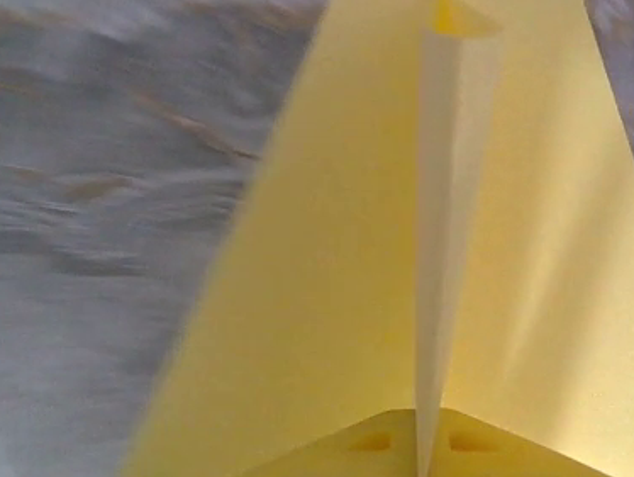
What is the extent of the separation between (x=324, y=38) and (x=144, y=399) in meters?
0.089

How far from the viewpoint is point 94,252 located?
149mm

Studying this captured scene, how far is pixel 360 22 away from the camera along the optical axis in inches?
5.77

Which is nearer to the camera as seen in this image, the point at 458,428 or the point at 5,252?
the point at 458,428

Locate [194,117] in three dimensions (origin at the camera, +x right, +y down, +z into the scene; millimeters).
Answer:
(-26, -26, 147)

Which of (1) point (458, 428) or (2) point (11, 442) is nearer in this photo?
(1) point (458, 428)

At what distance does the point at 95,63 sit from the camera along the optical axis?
0.473 feet

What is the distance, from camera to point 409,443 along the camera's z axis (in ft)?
0.259

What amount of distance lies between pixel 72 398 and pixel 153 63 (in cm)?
7.4

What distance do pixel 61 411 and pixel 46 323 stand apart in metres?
0.020

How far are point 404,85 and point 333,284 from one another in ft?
0.151

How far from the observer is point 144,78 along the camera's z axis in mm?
146

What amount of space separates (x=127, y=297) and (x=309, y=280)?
4.0 centimetres

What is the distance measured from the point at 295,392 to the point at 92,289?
1.92 inches

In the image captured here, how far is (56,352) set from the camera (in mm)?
151

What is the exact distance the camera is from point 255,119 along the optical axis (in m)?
0.149

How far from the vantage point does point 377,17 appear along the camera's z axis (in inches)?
5.77

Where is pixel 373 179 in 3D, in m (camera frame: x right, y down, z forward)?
(0.012, -0.013, 0.142)

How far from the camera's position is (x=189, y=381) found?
0.498 ft

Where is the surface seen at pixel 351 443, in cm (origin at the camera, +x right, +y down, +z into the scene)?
(0.4, 2.4, 8.1)

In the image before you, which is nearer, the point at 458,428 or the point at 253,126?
the point at 458,428
